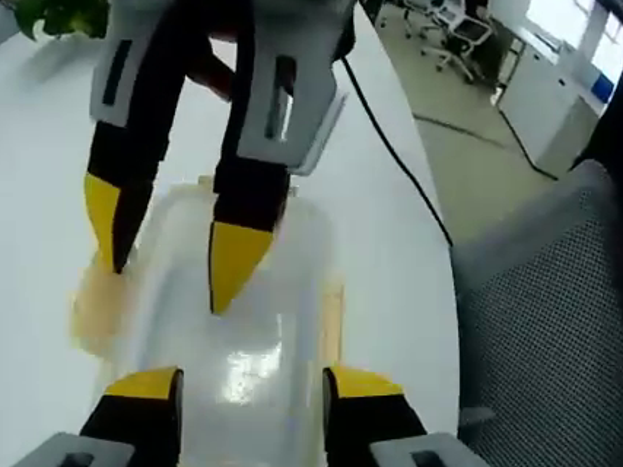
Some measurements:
Looking through the camera, pixel (489, 187) is about 164.2 cm away.
The z-distance from the camera to pixel (264, 148) is 9.4 cm.
As far as I can tell, pixel (51, 158) is 25.7 cm from the camera.
Pixel (172, 381) sits 8.9 cm from the camera.
As the crow flies, pixel (264, 148) to pixel (385, 132) is 31.3 cm.
Looking at pixel (385, 132) and pixel (190, 253), the camera sits closer to pixel (190, 253).
